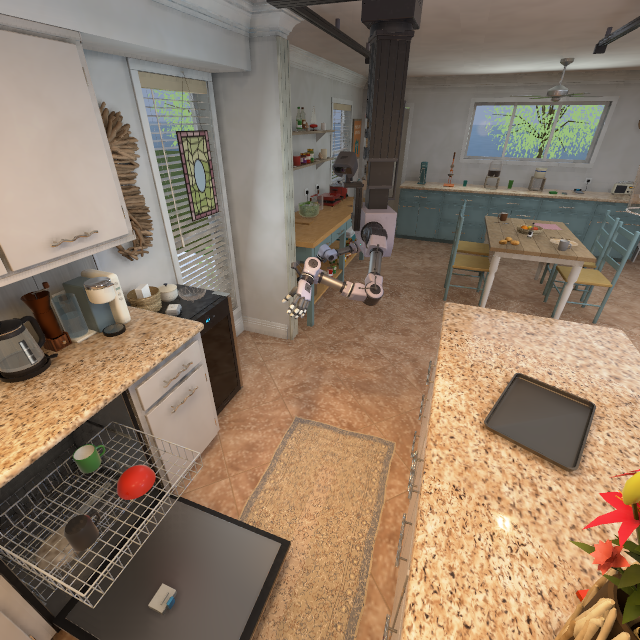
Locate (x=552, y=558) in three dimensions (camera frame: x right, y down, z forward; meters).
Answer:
(0.572, 0.586, 0.835)

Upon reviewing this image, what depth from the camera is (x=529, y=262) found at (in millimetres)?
5162

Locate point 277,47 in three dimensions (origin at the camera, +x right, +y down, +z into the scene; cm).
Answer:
(-27.0, -173.4, 216.2)

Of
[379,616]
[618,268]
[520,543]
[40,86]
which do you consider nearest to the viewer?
[520,543]

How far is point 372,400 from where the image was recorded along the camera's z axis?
102.22 inches

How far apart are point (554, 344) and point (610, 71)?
17.380 feet

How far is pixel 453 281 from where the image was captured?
4533 mm

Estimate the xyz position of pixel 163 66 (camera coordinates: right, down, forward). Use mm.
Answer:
(-924, -1496, 2005)

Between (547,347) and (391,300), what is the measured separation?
8.087ft

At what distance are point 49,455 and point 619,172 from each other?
737.6 cm

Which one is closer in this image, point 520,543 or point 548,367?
point 520,543

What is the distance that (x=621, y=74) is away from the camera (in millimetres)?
4560

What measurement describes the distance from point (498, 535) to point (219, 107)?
9.560 feet

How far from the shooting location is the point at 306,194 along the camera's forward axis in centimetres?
431.3

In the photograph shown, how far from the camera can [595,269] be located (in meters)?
3.837

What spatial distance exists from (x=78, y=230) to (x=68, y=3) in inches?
31.51

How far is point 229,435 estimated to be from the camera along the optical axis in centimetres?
230.0

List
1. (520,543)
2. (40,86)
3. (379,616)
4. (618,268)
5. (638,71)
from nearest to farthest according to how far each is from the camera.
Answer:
(520,543) → (40,86) → (379,616) → (618,268) → (638,71)

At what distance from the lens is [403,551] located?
1.430 metres

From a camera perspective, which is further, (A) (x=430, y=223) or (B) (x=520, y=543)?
(A) (x=430, y=223)

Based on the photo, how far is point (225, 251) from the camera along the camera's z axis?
2995 mm

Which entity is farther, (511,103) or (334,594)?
(511,103)

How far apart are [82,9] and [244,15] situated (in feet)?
3.636
